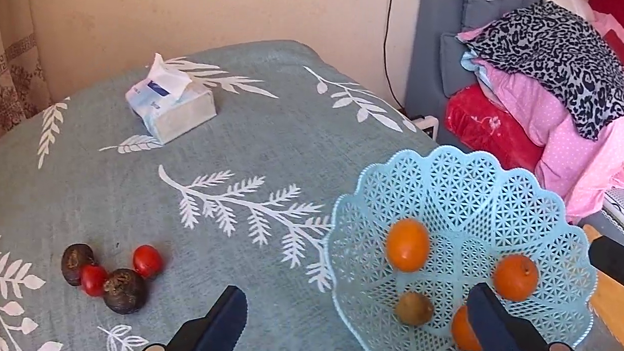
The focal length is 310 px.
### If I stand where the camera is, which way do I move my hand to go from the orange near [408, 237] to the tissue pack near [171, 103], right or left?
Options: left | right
left

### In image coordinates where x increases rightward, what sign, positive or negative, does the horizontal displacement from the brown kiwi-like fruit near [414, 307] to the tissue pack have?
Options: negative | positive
negative

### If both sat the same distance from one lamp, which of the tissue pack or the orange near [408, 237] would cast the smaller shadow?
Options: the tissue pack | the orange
the orange

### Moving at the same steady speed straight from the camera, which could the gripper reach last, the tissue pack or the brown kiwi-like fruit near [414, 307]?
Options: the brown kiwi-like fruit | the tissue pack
the tissue pack

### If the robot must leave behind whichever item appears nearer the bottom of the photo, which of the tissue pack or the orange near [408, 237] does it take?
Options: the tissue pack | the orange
the tissue pack

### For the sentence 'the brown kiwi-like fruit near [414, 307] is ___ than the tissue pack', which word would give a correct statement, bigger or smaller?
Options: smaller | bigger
smaller

